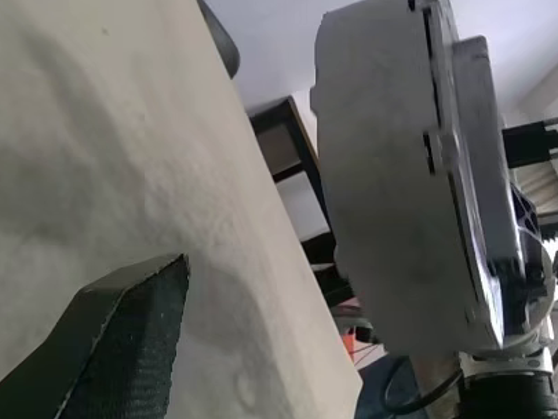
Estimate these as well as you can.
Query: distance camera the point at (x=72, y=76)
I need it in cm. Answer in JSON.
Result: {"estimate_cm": 28.9}
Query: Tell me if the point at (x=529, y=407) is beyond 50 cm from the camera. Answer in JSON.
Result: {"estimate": false}
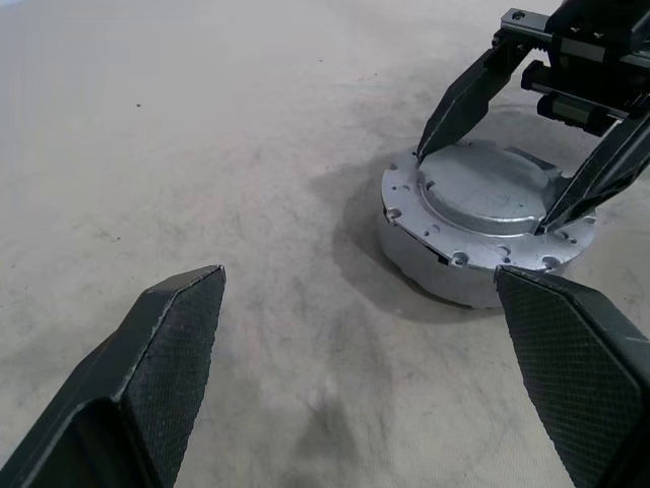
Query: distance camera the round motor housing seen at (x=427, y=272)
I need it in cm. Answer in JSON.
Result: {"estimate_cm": 17.6}
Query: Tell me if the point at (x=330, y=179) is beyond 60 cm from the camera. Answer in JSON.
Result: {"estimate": false}
